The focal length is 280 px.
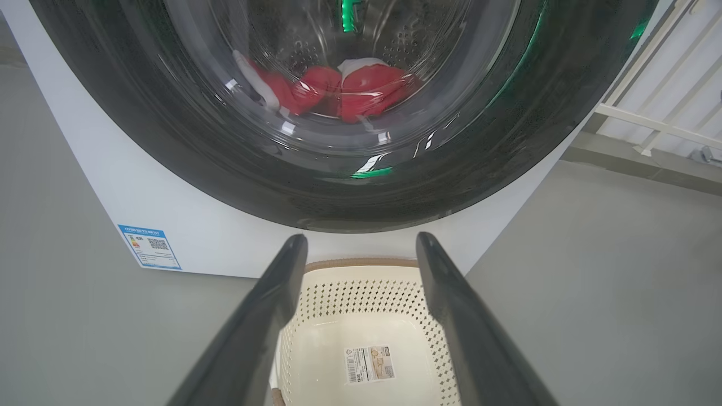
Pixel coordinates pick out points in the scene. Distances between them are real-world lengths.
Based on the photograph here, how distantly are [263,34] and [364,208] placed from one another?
9.70 inches

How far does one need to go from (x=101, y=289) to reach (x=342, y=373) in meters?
0.448

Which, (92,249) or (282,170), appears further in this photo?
(92,249)

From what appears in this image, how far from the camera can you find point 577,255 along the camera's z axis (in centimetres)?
74.4

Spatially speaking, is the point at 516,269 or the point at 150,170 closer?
the point at 150,170

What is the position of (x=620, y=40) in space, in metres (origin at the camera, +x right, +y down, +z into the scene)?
(0.212, -0.129, 0.207)

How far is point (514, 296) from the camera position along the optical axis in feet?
2.005

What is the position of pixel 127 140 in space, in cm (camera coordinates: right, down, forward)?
(-27.3, -7.1, 31.8)

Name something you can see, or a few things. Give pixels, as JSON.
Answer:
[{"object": "drum", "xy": [406, 39]}]

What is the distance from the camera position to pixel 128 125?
0.885 ft

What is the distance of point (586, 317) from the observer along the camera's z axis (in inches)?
23.58

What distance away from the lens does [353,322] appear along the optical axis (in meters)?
0.503

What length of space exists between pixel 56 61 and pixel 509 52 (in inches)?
17.33

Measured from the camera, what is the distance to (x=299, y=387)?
0.417m

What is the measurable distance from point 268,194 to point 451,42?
27.1 centimetres

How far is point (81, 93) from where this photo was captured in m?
0.277

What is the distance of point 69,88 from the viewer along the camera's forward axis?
0.894ft

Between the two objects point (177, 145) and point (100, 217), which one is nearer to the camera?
point (177, 145)
